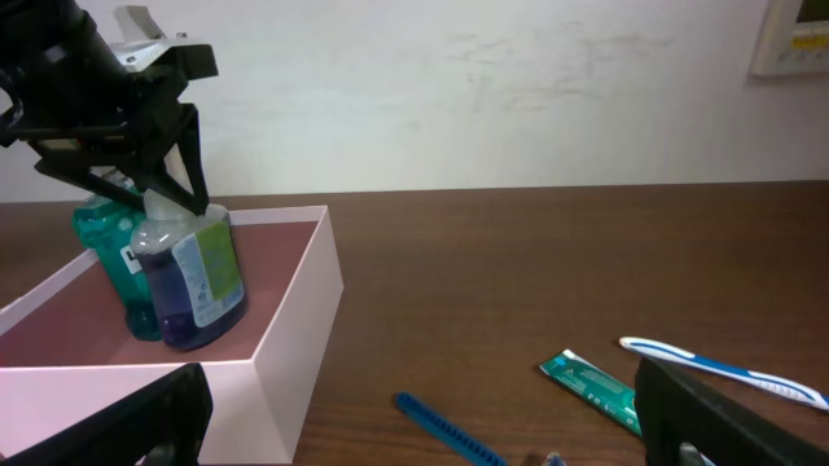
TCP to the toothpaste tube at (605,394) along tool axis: 13.5cm
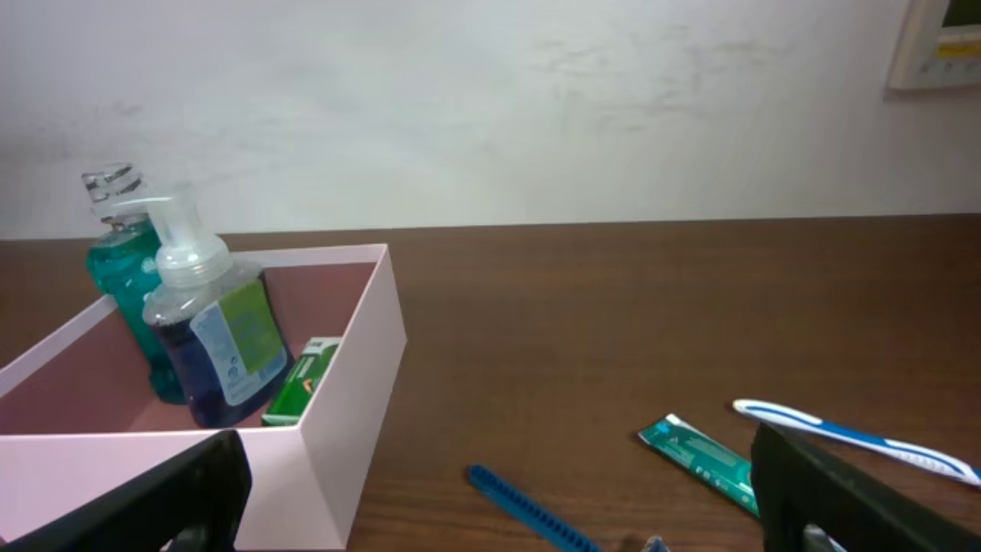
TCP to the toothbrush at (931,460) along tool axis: 13.6cm
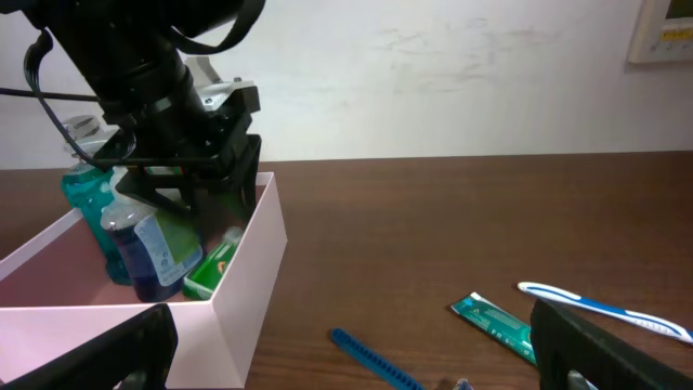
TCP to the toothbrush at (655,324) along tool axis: 13.8cm
